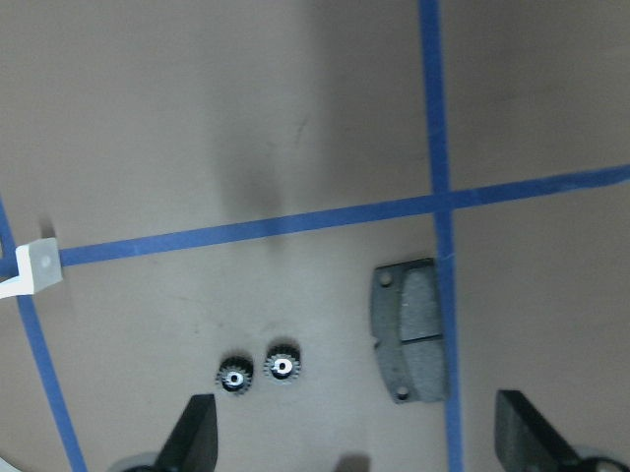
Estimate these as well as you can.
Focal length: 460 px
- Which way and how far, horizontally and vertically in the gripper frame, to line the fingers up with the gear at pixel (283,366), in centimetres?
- 3.4 centimetres to the left; 3.1 centimetres down
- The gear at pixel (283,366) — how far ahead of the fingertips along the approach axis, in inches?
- 4.2 inches
